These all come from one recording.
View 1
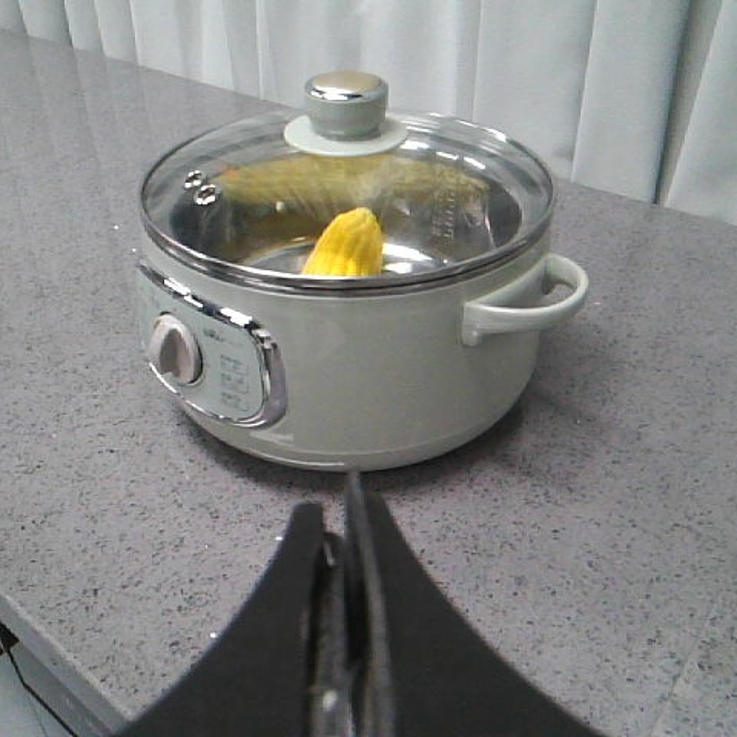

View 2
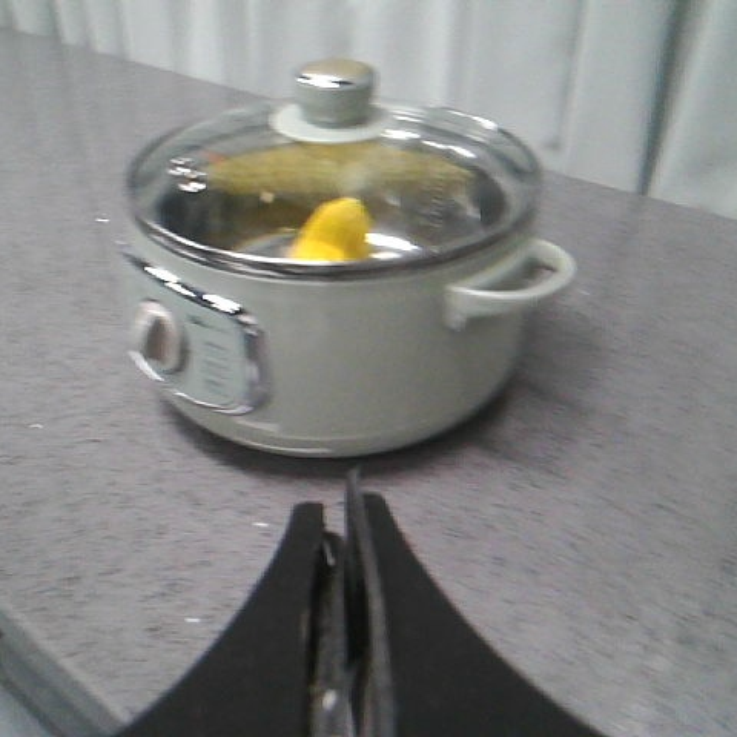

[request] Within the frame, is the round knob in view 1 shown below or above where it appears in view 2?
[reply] Below
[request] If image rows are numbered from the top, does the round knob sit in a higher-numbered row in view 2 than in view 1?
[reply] No
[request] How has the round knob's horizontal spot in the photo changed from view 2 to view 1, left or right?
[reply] Left
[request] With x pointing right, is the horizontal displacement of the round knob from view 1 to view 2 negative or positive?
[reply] Positive
